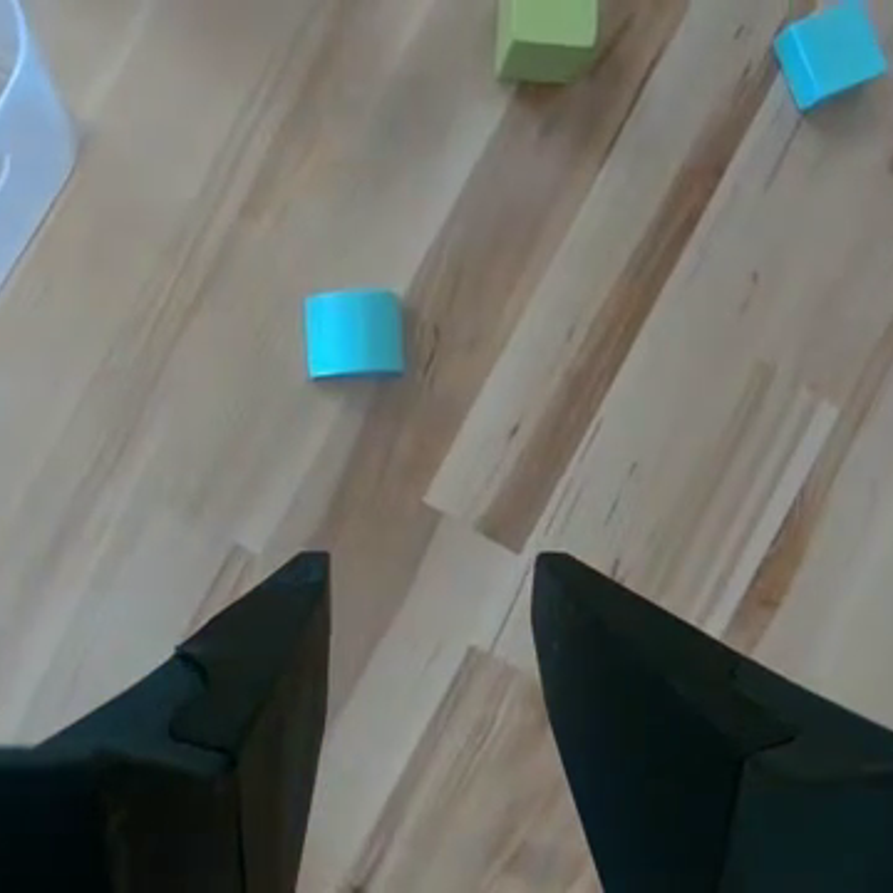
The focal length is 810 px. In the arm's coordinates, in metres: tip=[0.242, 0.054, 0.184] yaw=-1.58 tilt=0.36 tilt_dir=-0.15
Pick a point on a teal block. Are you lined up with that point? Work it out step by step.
Teal block: at (355, 336)
Going straight down, the gripper lands at: (372, 507)
Offset right in the picture ~ -0.007 m
Offset up in the picture ~ 0.064 m
Picture right, in the arm's axes = (cos(yaw), sin(yaw)) = (cos(-1.58), sin(-1.58)) = (-0.009, -1.000)
Picture up, in the arm's axes = (-sin(yaw), cos(yaw)) = (1.000, -0.009)
Move = offset right * picture right + offset up * picture up = -0.007 * (-0.009, -1.000) + 0.064 * (1.000, -0.009) = (0.064, 0.006) m
New position = tip + move = (0.242, 0.054) + (0.064, 0.006) = (0.306, 0.060) m
Distance to move = sqrt(0.064**2 + 0.006**2) = 0.064 m
Lined up (within 0.02 m)? 0.064 >= 0.02, so no
